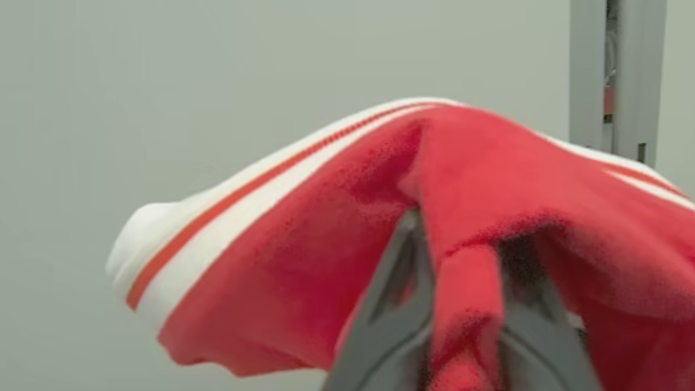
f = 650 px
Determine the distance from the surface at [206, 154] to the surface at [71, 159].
Somewhere around 104 millimeters.

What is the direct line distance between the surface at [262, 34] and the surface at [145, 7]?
85 millimeters

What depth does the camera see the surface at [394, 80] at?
It's about 503 millimeters away.

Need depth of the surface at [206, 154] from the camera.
The camera is 526 millimeters from the surface at [206, 154].

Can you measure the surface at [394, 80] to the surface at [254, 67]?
Approximately 108 millimeters.

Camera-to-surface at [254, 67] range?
Estimated at 504 millimeters.

